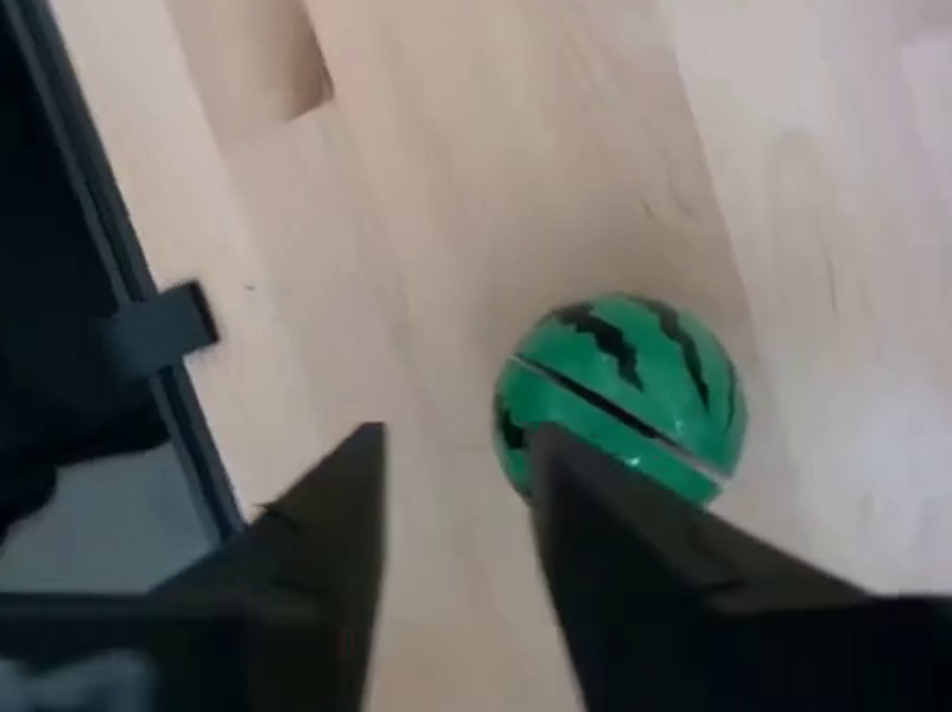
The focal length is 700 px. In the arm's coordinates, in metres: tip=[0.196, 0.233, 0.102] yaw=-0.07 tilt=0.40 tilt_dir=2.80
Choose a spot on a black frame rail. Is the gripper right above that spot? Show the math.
Black frame rail: pixel (114, 261)
Spot straight below the gripper: (535, 329)
Offset right in the image ≈ -0.122 m
Offset up in the image ≈ 0.011 m
Image right, in the arm's axes = (cos(yaw), sin(yaw)) = (cos(-0.07), sin(-0.07)) = (0.998, -0.070)
Image up, in the arm's axes = (-sin(yaw), cos(yaw)) = (0.070, 0.998)
Move = offset right × image right + offset up × image up = -0.122 × (0.998, -0.070) + 0.011 × (0.070, 0.998) = (-0.121, 0.020) m
New position = tip + move = (0.196, 0.233) + (-0.121, 0.020) = (0.075, 0.253) m
Length of the move = √((-0.121)² + 0.020²) = 0.123 m
Lined up (within 0.02 m)? 0.123 ≥ 0.02, so no
